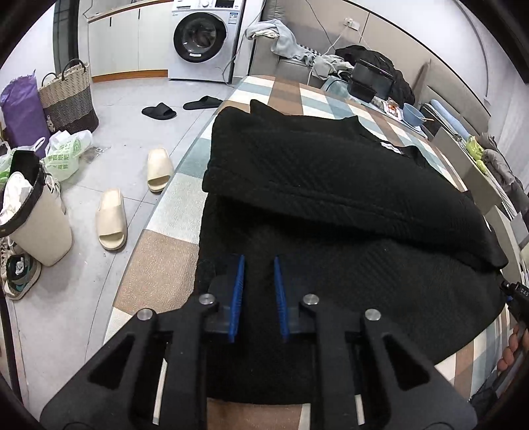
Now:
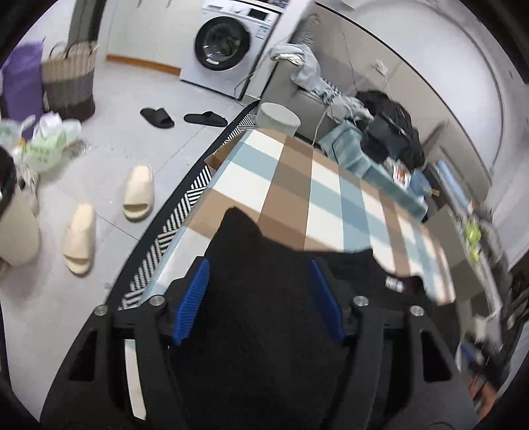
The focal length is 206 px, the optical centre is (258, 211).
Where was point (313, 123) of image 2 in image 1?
hidden
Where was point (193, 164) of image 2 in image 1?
hidden
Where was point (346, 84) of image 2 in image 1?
[324, 46]
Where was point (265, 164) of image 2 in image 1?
[263, 89]
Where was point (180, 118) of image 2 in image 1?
[180, 108]
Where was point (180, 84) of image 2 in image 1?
[170, 83]
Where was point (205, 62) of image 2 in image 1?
[188, 57]
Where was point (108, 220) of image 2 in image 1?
[135, 198]
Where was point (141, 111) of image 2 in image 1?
[142, 111]
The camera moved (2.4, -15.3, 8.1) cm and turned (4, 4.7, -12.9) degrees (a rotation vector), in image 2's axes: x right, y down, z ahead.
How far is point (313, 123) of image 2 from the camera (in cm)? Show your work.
Same point in image 1: hidden, so can't triangulate
Estimated depth ≈ 144.3 cm
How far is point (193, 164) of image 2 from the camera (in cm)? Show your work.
Same point in image 1: hidden, so can't triangulate
Estimated depth ≈ 99.2 cm
